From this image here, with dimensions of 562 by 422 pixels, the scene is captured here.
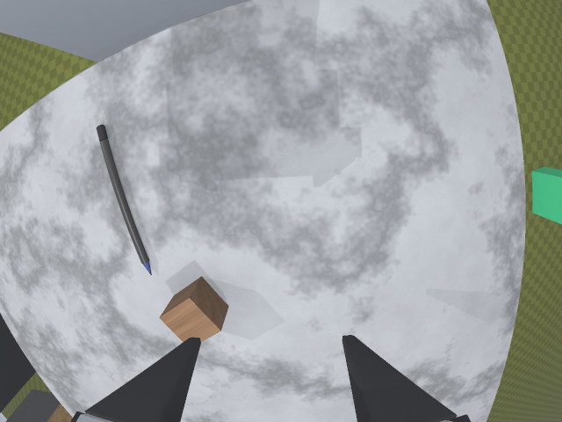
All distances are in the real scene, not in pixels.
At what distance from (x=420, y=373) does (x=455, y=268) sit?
0.13m

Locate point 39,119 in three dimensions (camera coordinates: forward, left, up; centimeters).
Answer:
(19.7, 23.0, 8.7)

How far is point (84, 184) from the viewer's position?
21.2 cm

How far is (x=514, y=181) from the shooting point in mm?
207

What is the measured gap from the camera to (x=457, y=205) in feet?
0.70

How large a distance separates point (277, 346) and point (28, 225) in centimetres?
28.6

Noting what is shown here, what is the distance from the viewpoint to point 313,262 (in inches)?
8.89

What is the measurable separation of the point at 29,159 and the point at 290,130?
25.5 centimetres

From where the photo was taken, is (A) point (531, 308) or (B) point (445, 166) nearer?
(B) point (445, 166)

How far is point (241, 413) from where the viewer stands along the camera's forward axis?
27.5cm

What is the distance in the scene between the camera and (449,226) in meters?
0.22

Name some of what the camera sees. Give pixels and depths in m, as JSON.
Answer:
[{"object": "pen", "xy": [122, 197], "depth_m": 0.208}, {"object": "cube", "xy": [195, 311], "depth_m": 0.198}]

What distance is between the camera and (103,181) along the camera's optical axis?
211 mm

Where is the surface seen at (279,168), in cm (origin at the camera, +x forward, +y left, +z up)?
(20.8, 0.1, 3.1)

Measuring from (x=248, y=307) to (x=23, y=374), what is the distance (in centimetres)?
231.4

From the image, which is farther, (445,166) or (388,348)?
(388,348)

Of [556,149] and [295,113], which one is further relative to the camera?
[556,149]

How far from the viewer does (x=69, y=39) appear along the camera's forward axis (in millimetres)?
464
